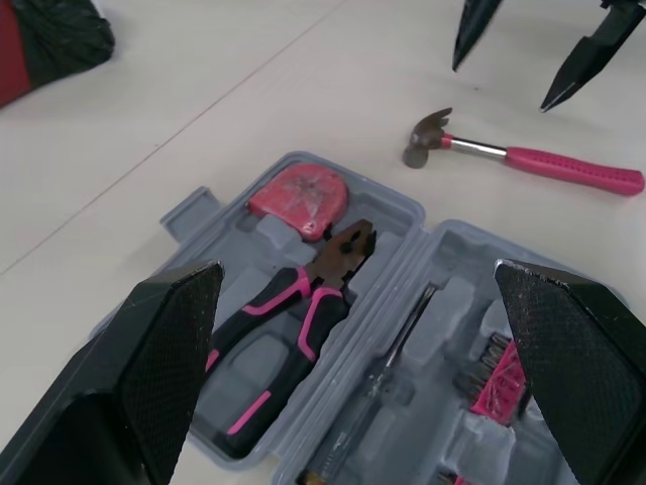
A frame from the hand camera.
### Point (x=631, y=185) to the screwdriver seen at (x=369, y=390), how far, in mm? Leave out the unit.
259

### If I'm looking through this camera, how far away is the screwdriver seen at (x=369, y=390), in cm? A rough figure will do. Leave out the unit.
21

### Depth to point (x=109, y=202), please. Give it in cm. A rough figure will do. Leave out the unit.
31

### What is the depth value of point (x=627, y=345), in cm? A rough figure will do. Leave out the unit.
6

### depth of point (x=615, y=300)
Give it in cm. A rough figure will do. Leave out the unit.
7

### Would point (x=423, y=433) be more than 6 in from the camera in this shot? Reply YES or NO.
YES.

